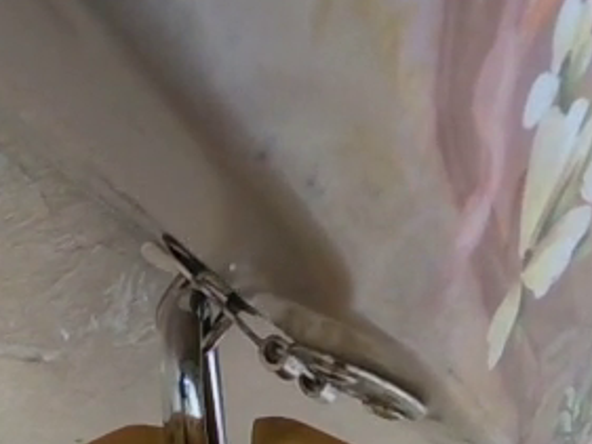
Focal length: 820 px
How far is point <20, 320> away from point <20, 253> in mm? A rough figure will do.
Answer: about 17 mm
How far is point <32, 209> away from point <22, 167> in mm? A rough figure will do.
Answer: about 10 mm
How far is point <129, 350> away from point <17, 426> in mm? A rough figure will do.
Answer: about 31 mm
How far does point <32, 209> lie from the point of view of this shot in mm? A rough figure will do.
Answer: about 154 mm
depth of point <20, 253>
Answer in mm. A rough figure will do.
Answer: about 156 mm
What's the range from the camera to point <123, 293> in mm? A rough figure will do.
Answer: about 185 mm
